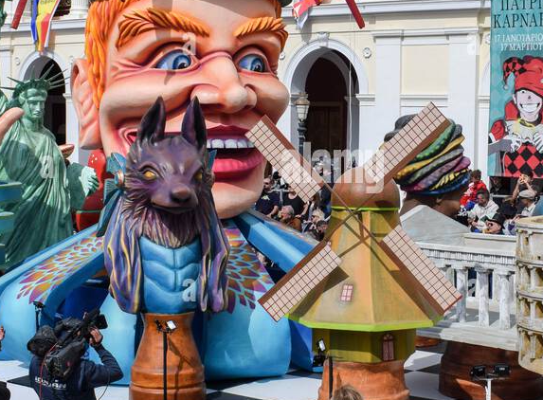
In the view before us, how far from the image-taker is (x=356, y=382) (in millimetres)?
6247

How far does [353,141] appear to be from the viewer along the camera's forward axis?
2287 centimetres

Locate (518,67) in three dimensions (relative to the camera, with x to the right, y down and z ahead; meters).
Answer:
(4.35, -2.33, 17.60)

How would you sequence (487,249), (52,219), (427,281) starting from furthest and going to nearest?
(52,219) > (487,249) > (427,281)

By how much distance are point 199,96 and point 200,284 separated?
1.39 metres

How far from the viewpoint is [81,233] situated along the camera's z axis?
857 cm

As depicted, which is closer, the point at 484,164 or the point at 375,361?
the point at 375,361

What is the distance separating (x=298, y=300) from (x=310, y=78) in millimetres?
19033

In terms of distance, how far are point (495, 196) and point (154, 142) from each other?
11166 mm

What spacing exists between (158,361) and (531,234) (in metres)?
2.77

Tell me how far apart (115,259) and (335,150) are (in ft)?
57.0

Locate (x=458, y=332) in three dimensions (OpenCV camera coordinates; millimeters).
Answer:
(1304, 923, 6989)

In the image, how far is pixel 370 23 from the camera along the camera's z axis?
764 inches

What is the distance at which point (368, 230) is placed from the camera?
6.24 meters

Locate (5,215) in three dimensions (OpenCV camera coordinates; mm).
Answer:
(-2277, 136, 8833)

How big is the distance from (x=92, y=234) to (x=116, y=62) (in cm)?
151

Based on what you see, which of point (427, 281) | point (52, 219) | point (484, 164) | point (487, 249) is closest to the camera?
point (427, 281)

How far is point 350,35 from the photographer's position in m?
20.0

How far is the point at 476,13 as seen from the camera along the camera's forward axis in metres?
18.0

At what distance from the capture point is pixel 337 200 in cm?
626

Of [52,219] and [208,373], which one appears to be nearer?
[208,373]

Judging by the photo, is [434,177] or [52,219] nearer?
[434,177]

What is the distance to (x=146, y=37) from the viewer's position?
7.47 m
